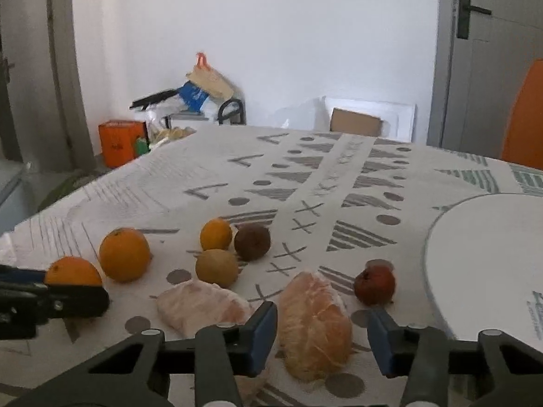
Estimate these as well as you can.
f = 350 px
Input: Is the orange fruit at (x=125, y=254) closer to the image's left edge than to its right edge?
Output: Yes
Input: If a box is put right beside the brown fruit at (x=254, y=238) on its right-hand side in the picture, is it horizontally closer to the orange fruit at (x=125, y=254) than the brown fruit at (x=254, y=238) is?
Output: No
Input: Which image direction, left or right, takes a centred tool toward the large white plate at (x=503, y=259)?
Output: Right
